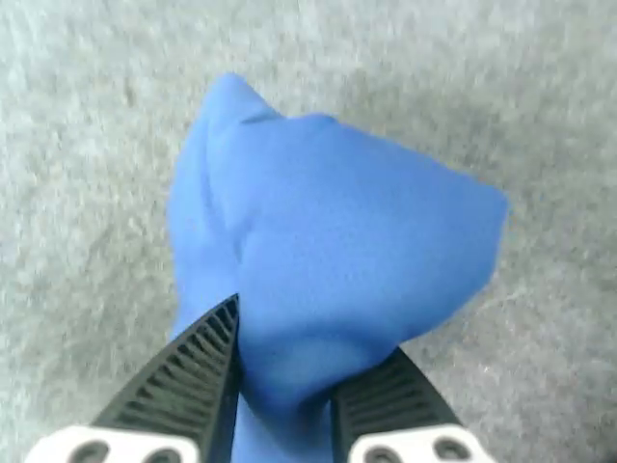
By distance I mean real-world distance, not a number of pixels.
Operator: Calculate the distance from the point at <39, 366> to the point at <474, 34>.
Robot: roughly 14.3 inches
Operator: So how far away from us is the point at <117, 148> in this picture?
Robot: roughly 11.8 inches
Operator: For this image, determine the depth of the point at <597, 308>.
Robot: roughly 10.4 inches
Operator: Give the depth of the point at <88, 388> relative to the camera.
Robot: roughly 11.4 inches
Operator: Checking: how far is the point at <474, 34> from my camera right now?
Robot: roughly 11.1 inches
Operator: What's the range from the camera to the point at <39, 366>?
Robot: roughly 11.6 inches
